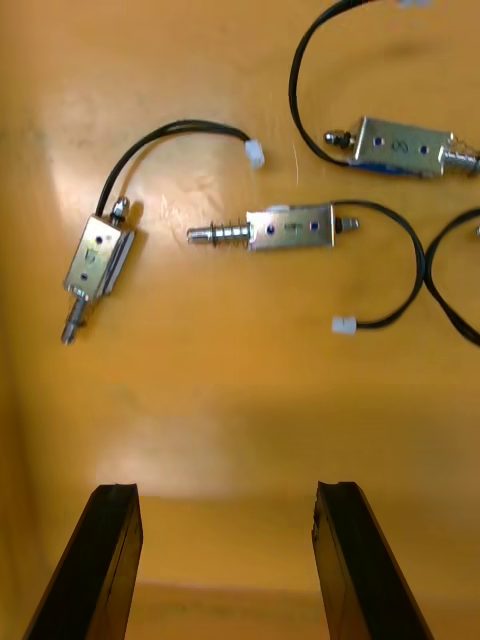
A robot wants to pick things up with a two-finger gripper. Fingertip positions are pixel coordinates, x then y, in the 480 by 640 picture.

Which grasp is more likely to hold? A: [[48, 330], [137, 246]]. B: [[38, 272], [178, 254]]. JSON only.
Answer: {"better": "B", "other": "finger_hits_object"}

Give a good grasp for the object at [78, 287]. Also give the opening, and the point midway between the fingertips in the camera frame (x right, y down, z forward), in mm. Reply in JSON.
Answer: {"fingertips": [[58, 250], [139, 292]], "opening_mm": 37, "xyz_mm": [-52, -16, 157]}

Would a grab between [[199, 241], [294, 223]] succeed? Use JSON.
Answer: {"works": false, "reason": "too_narrow"}

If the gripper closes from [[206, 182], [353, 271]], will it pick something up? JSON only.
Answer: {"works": true}

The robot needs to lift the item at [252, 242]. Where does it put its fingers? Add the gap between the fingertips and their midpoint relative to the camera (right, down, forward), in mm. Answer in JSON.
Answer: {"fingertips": [[259, 185], [280, 275]], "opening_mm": 34, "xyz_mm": [15, -30, 147]}

